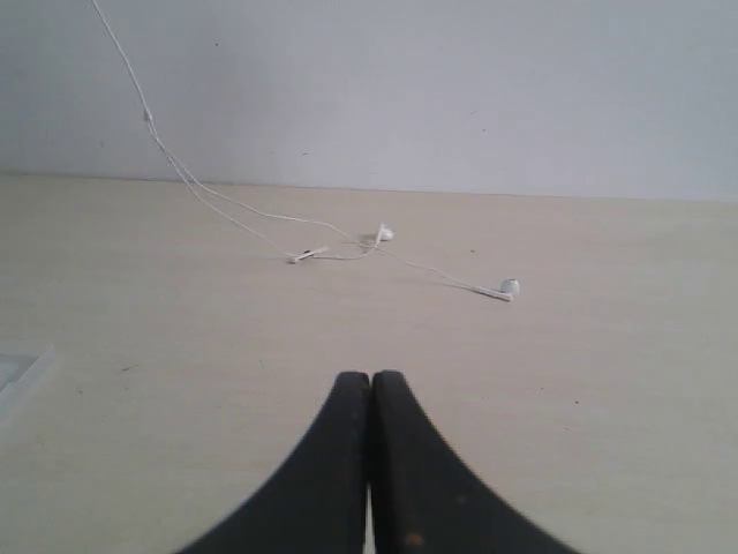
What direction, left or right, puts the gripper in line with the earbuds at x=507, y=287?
right
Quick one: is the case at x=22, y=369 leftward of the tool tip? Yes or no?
Yes.
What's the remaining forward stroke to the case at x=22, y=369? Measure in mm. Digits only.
259
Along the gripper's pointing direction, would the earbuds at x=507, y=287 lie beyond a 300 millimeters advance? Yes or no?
Yes.
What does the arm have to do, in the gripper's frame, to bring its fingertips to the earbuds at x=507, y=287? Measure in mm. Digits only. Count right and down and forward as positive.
[132, 137, 370]
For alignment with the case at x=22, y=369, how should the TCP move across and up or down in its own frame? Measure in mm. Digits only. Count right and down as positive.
[-245, 150]
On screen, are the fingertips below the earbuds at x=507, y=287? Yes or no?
Yes.
